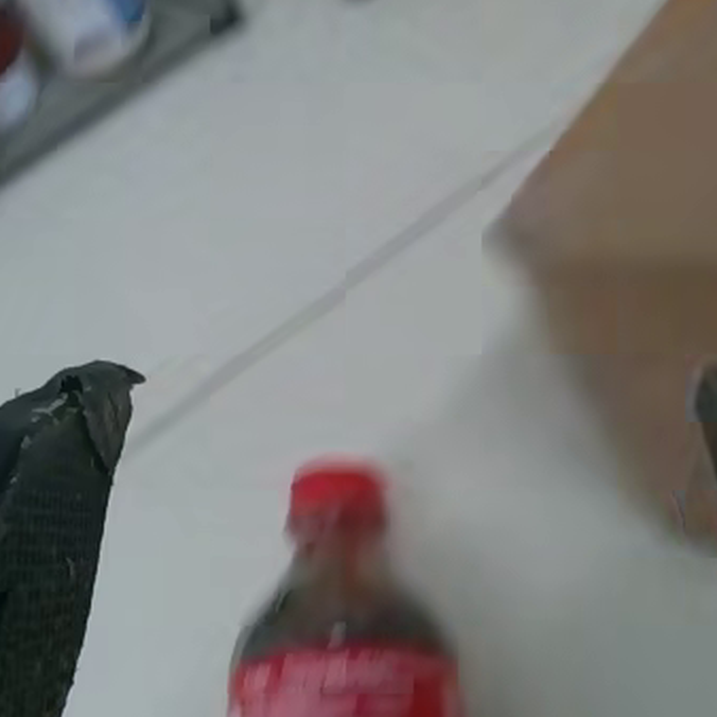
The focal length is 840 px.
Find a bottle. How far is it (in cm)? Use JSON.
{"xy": [342, 686], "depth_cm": 18.5}
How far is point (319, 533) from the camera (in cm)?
22.8
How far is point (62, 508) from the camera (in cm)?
8.1
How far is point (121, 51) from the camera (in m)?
0.465
